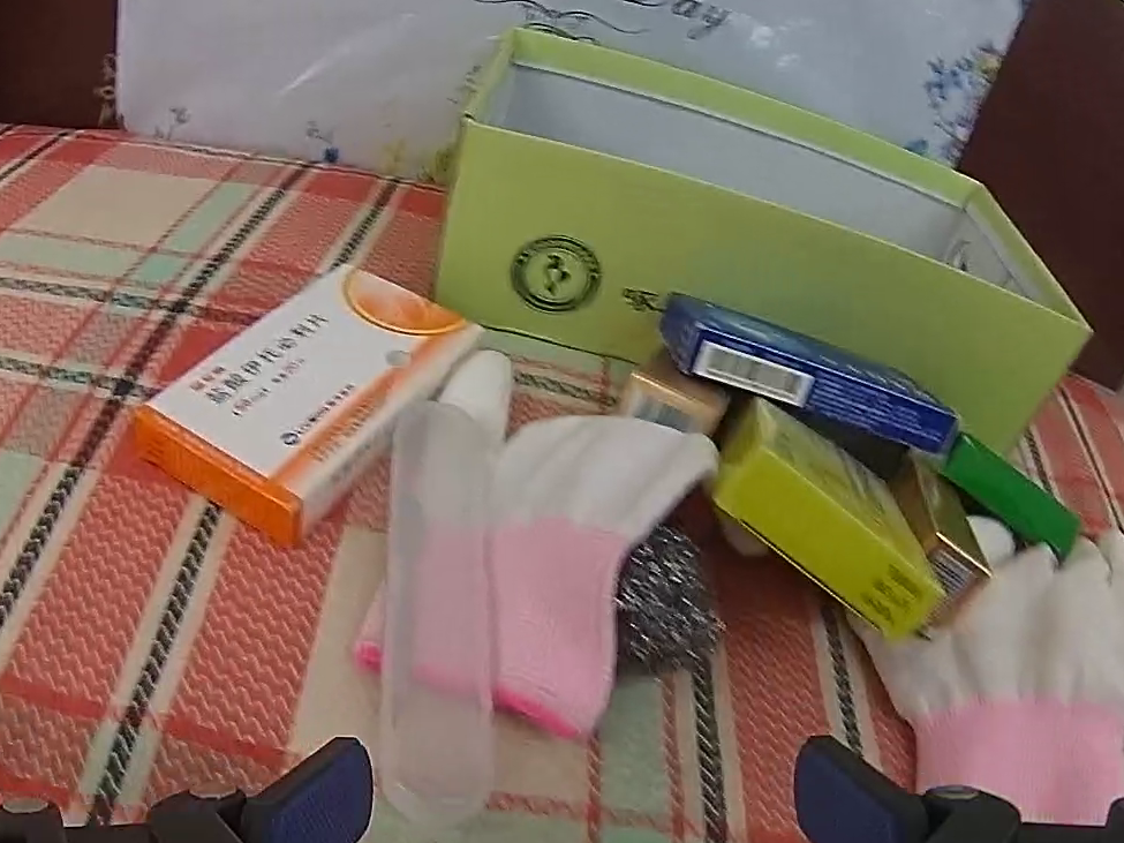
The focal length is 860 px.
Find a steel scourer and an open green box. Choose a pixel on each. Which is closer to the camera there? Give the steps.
Steel scourer: at (666, 592), depth ≈ 21.6 cm
Open green box: at (756, 246), depth ≈ 30.6 cm
Depths: 21.6 < 30.6
Answer: steel scourer
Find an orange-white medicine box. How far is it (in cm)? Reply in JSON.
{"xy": [301, 407], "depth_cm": 25.6}
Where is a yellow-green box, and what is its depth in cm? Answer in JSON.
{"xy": [825, 517], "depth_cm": 21.5}
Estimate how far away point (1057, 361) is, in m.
0.331
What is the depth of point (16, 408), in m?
0.245
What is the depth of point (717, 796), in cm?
22.5
